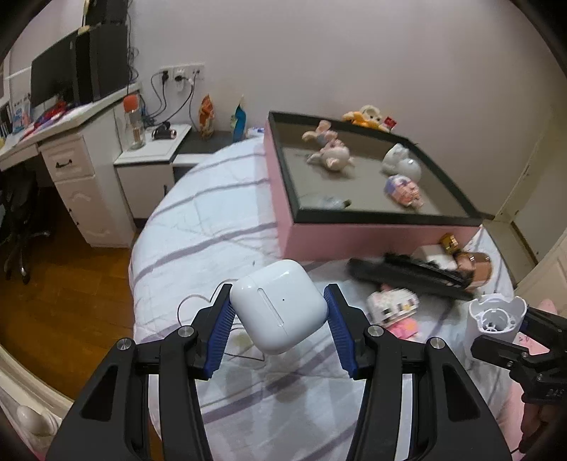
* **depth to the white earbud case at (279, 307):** 9.6 centimeters
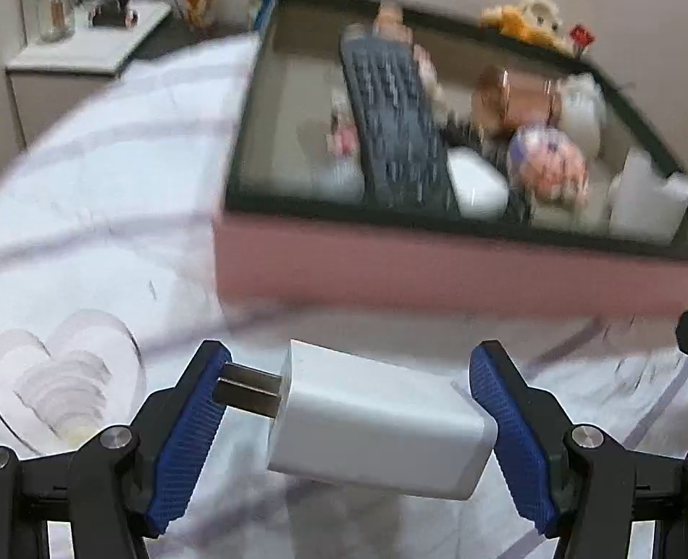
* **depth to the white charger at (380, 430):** 9.3 centimeters
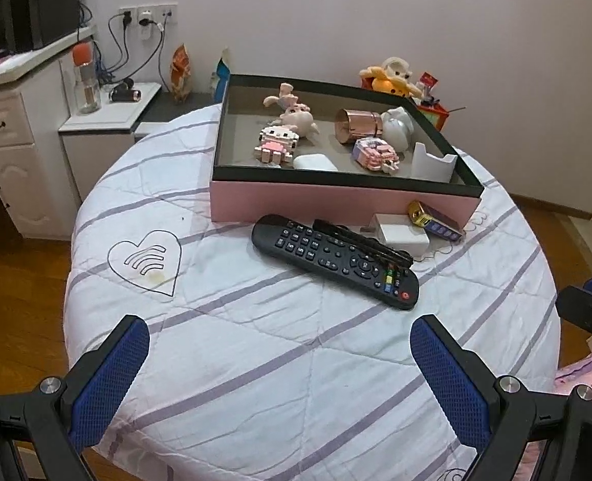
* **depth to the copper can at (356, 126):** 38.4 centimeters
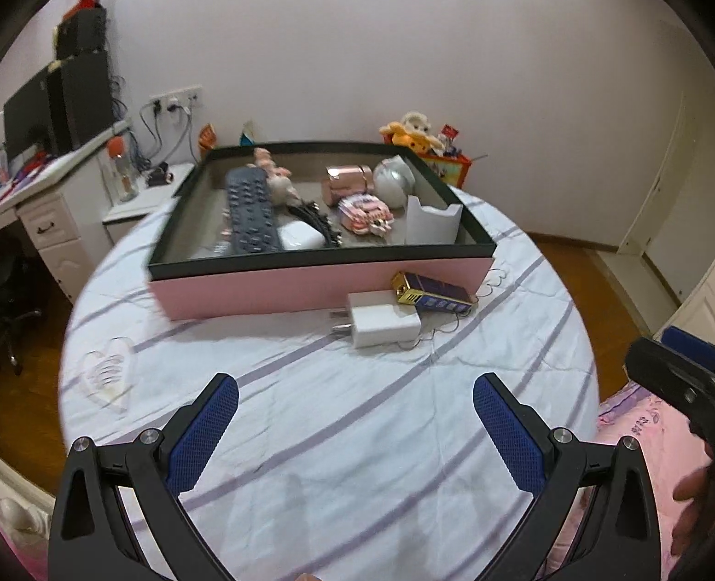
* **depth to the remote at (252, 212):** 24.3 centimeters
